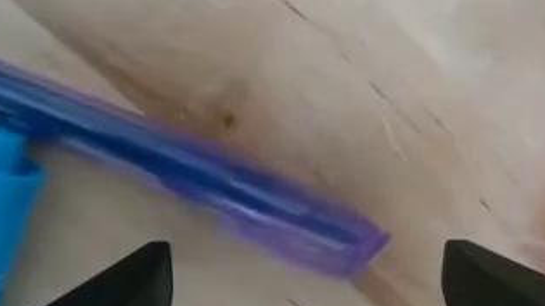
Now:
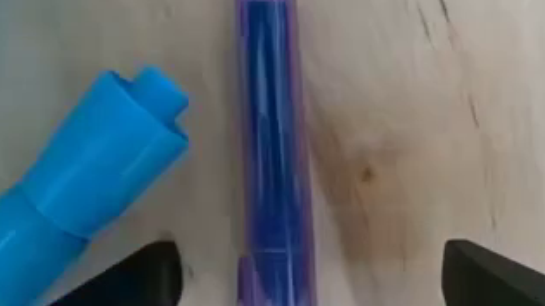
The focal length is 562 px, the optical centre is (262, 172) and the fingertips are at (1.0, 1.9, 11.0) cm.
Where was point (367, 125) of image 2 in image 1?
[201, 78]
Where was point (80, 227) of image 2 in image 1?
out of view
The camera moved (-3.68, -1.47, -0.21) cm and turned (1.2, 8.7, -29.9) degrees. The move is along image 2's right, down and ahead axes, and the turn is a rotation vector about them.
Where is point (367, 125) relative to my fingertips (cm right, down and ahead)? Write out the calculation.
Same point in image 1: (201, 78)
Lens distortion: small
Corrected for the turn = (201, 78) rotated by (-1.2, -8.7, 29.9) degrees = (171, 48)
Parallax in x = 171 − 367 = -196 px
Pixels from centre = 171 − 262 = -91 px
Depth = (focal length × move right − pixels from centre × move ahead) / parallax = (562 × (-3.68) − (-91) × (-0.21)) / (-196) = (-2068.16 − 19.11) / (-196) = -2087.27 / (-196) = 10.6 cm
Right of the camera = (x − centre x) × depth / focal length = (367 − 262) × 10.6 / 562 = 2.0 cm
Down from the camera = (y − centre y) × depth / focal length = (125 − 172) × 10.6 / 562 = -0.9 cm
Offset = (right, down, depth) − fingertips = (2.0, -0.9, 10.6) − (1.0, 1.9, 11.0) = (1.0, -2.8, -0.4) cm
Would closing now pinch that exact spot? no
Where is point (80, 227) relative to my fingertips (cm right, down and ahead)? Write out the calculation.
Same point in image 1: out of view, so can't triangulate
Estimated depth ≈ 9.0 cm
Right of the camera = (x − centre x) × depth / focal length = (80 − 262) × 9.0 / 562 = -2.9 cm
Down from the camera = (y − centre y) × depth / focal length = (227 − 172) × 9.0 / 562 = 0.9 cm
Offset = (right, down, depth) − fingertips = (-2.9, 0.9, 9.0) − (1.0, 1.9, 11.0) = (-3.9, -1.0, -2.0) cm
Would closing now pinch that exact spot? maybe
